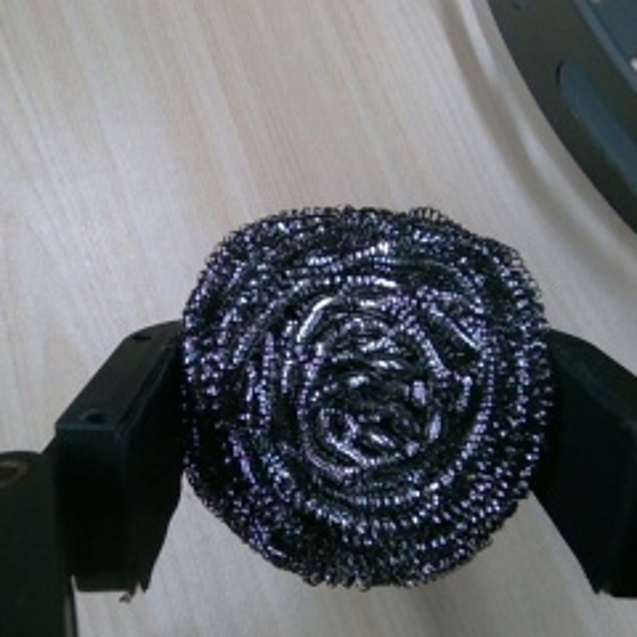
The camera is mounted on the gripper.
[request] How wide is the round steel scourer where the fingers would close on it?
[reply] My estimate is 4.6 cm.
[request] How far does the camera sit from the round steel scourer?
[reply] The camera is 6.7 cm from the round steel scourer.
